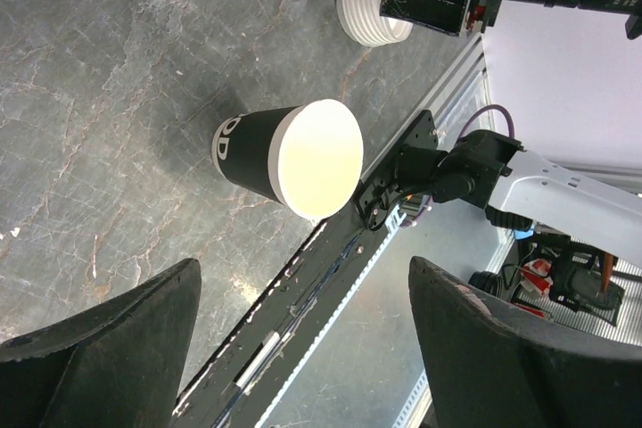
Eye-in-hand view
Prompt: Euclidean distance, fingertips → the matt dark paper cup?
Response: Something like 4.9 inches.

